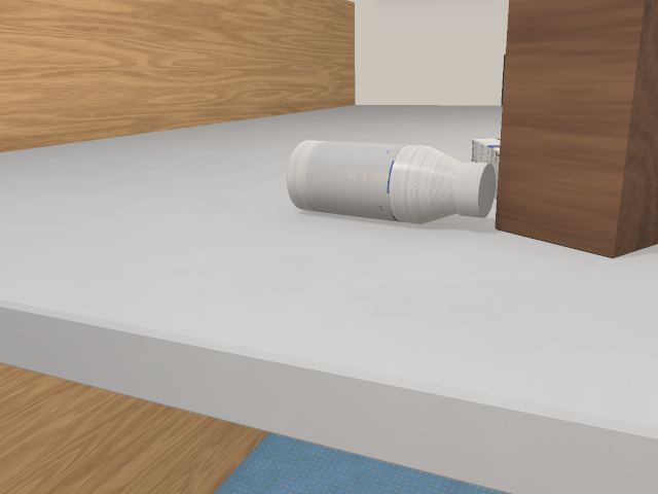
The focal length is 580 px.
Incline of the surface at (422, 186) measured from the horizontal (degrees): 82
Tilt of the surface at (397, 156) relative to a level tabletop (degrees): 38
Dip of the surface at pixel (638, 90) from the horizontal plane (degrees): 89
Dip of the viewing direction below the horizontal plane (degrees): 16
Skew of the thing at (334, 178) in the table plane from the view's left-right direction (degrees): 32
